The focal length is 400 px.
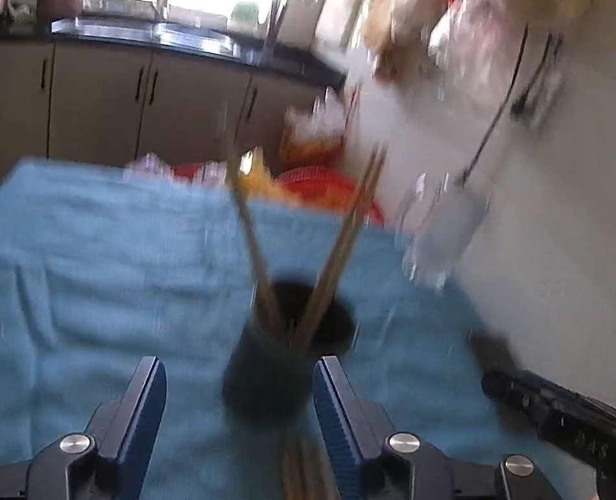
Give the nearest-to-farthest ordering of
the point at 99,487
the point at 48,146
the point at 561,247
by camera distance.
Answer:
the point at 99,487 → the point at 561,247 → the point at 48,146

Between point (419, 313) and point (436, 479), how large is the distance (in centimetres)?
47.5

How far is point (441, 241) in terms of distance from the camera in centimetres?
56.7

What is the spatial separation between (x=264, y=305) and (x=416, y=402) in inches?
8.73

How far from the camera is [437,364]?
1.486 ft

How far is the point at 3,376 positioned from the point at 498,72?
888mm

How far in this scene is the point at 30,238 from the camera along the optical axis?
0.360 m

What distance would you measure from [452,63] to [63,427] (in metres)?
0.821

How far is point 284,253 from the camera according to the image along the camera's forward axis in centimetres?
52.2

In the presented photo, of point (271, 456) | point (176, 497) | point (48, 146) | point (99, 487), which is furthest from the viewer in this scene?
point (48, 146)

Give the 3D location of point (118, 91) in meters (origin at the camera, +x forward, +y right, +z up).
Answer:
(1.244, -0.661, 0.586)

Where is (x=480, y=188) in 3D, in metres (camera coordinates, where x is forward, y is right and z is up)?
(0.765, 0.359, 0.126)

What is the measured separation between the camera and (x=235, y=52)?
1.383 metres

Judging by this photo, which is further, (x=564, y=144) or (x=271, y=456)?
(x=564, y=144)

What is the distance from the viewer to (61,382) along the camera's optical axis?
0.841ft

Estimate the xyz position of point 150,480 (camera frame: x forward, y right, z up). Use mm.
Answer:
(229, -105, -162)

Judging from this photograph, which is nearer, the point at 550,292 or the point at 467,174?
the point at 550,292

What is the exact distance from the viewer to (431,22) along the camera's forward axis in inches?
33.84

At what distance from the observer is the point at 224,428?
28.9 centimetres

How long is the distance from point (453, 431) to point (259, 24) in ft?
6.293

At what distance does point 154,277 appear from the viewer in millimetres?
393

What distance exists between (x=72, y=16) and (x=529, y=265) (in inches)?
73.63

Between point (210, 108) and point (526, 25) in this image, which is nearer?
point (526, 25)
